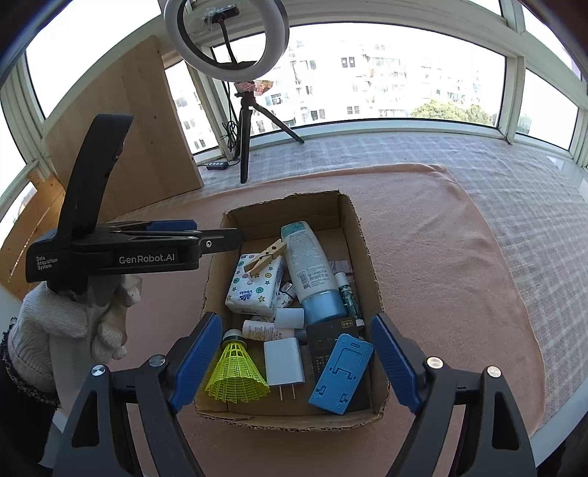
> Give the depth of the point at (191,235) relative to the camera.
14.0 centimetres or so.
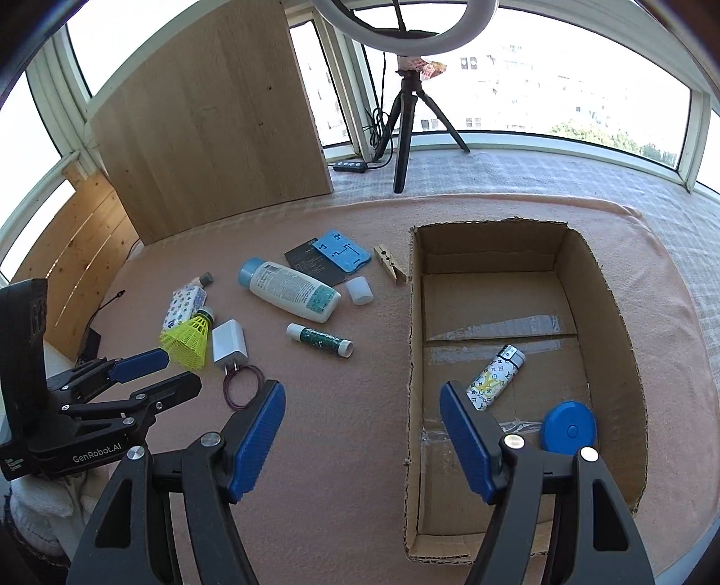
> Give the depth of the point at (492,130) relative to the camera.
42.8 centimetres or so.
